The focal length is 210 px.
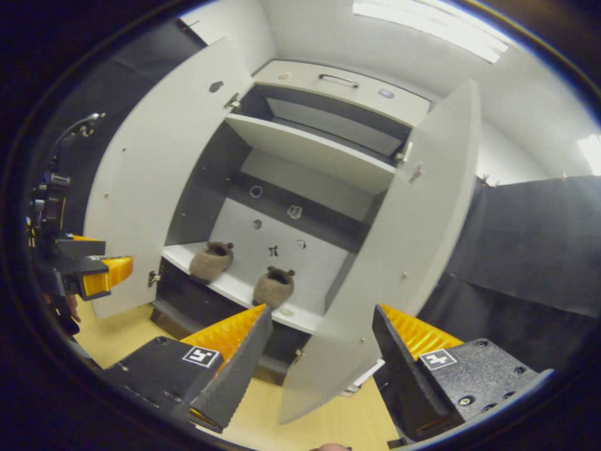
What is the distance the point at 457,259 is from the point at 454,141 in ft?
2.694

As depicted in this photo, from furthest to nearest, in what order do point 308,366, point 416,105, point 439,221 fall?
point 416,105, point 308,366, point 439,221

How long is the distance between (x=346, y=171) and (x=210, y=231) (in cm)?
54.7

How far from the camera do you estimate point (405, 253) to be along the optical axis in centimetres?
20.0

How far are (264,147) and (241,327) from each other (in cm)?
67.6

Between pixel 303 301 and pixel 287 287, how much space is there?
139 millimetres

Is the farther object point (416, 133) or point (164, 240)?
point (164, 240)

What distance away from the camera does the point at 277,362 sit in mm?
433

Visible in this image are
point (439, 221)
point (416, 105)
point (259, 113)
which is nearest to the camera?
point (439, 221)

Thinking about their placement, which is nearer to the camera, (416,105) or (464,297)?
(416,105)

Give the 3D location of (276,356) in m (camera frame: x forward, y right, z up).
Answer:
(0.465, -0.084, -0.425)

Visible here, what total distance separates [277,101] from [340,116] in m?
0.223

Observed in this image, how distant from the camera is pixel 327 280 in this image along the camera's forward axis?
2.202ft

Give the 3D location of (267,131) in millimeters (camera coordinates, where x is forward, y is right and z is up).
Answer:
(469, -92, 278)

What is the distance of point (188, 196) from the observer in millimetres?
504

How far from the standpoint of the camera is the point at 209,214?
2.190 ft

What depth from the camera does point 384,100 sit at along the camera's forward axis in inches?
15.16

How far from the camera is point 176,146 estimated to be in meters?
0.363

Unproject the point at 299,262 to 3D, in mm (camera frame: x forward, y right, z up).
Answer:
(687, -5, -146)

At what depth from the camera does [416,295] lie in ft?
0.465

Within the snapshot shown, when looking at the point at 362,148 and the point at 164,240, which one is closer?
the point at 164,240

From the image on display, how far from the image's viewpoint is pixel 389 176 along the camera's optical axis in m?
0.423

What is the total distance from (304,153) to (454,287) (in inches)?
36.00
